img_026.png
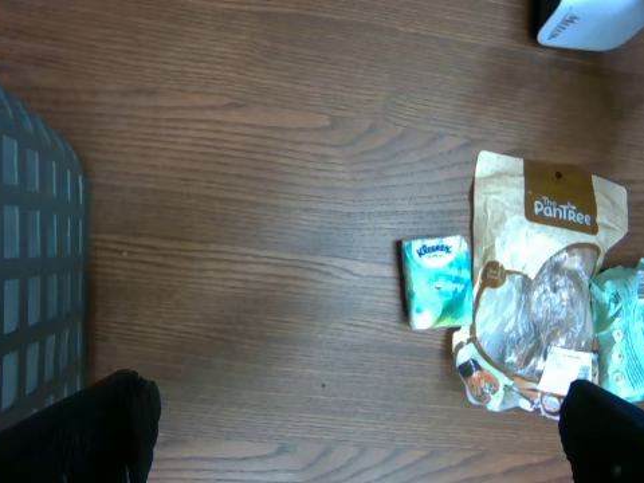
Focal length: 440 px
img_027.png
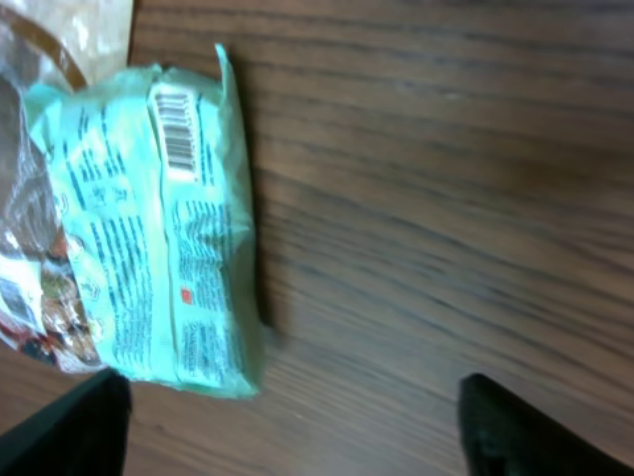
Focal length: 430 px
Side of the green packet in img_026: right.
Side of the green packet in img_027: left.
